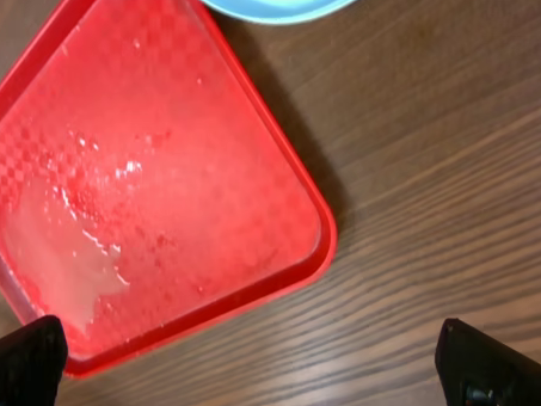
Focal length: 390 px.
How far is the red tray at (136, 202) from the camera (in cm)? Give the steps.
Real size ≈ 29.9 cm
Edges: (34, 40), (211, 324)
Size in pixels = √((211 - 34)² + (324 - 40)²) = 335 px
Distance from the camera = focal length · real size / size in pixels = 390 · 29.9 / 335 = 34.8 cm
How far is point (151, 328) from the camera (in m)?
0.393
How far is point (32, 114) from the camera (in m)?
0.381
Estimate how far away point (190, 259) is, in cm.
35.0
